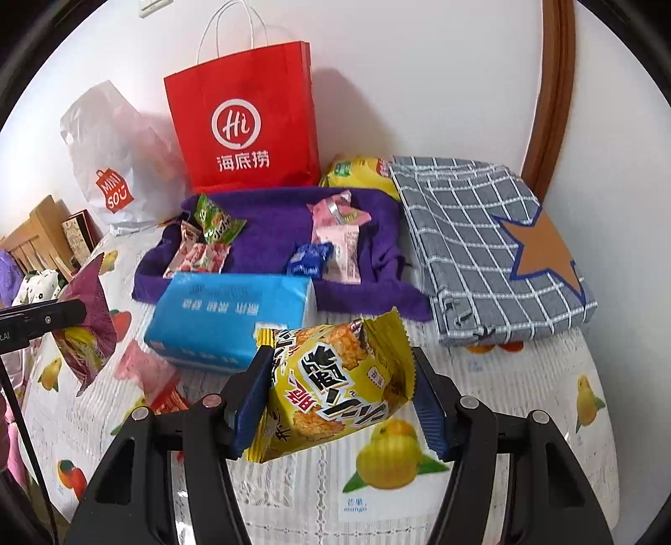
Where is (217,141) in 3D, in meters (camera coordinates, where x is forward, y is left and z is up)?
(0.331, 0.197, 0.228)

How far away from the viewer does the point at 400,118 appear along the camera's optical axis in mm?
404

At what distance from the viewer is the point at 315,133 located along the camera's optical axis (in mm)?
391

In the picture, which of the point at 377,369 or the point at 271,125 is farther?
the point at 271,125

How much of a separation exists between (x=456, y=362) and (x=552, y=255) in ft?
0.751

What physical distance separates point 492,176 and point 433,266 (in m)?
0.257

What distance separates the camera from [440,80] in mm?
336

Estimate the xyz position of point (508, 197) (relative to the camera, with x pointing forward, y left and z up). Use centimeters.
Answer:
(34.6, -27.7, 14.5)

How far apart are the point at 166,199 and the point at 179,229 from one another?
111 mm

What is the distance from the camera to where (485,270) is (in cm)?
27.7

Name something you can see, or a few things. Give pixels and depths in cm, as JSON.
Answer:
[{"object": "yellow snack packet", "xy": [335, 386], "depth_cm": 7.9}, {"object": "pink packet", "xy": [146, 369], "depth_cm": 20.5}, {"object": "blue tissue pack", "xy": [226, 319], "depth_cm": 19.7}]

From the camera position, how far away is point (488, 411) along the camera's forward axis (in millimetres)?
67

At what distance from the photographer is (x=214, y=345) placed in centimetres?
18.4

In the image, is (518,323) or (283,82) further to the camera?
(283,82)

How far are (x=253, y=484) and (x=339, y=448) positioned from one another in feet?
0.260

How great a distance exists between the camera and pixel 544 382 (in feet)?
0.661

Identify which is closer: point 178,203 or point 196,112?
point 196,112

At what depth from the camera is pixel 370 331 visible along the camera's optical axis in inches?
3.44
